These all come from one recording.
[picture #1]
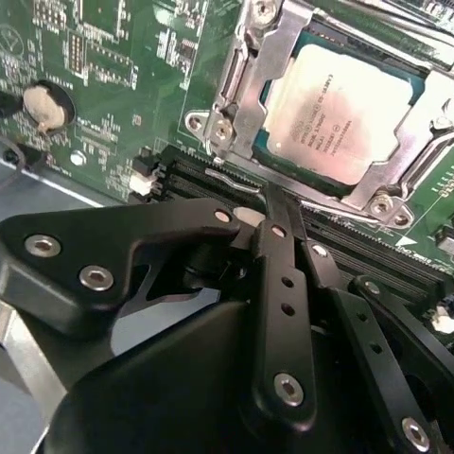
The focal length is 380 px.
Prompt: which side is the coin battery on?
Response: left

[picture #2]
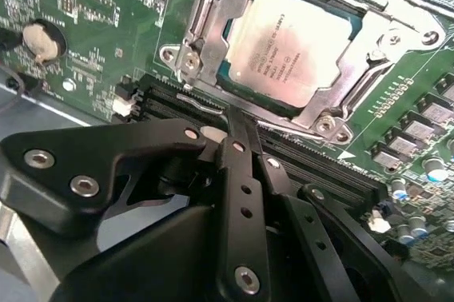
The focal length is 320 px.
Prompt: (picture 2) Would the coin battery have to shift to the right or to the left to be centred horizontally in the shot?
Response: right

